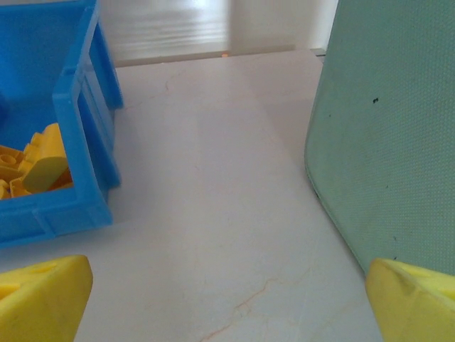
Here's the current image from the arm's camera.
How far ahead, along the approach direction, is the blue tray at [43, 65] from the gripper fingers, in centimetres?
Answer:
25
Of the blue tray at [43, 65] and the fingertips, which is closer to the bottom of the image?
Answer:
The fingertips
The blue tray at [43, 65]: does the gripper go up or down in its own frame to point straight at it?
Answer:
up
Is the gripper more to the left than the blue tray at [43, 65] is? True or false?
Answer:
False
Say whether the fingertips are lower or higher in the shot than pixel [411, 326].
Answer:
Higher
